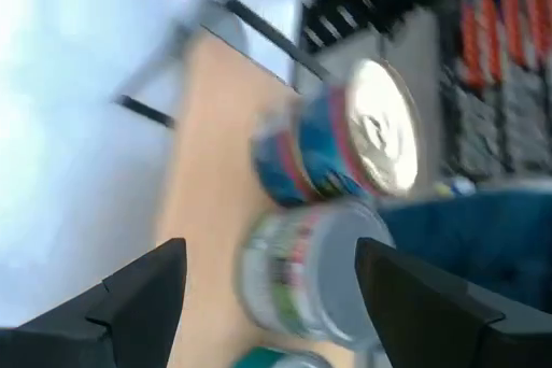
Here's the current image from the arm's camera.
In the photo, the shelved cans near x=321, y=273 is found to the right of the gripper.
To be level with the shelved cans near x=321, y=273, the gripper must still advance 5.6 cm.
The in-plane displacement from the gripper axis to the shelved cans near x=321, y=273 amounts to 3.2 cm to the right and 4.1 cm down.
